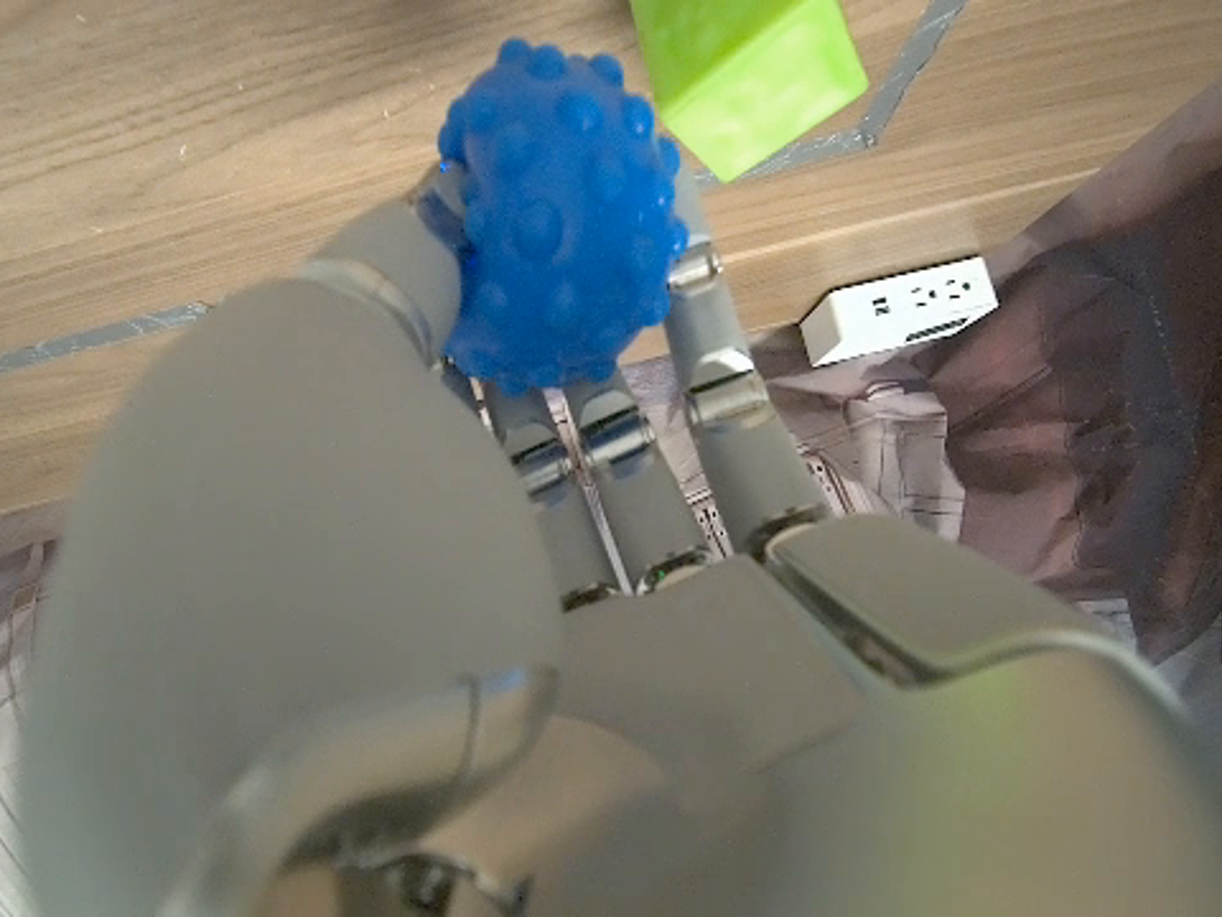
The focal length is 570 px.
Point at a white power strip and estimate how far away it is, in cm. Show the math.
Pixel: (887, 314)
Edge pixels: (890, 279), (906, 346)
Span in pixels = √((906 − 890)² + (346 − 279)²) = 69 px
Physical span ≈ 6.2 cm
Distance from the camera = focal length × physical span / span in pixels = 570 × 6.2 / 69 = 51.2 cm
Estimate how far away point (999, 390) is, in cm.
55.9
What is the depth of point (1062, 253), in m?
0.531
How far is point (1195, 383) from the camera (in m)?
0.514
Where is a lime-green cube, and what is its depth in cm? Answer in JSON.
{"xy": [752, 59], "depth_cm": 16.9}
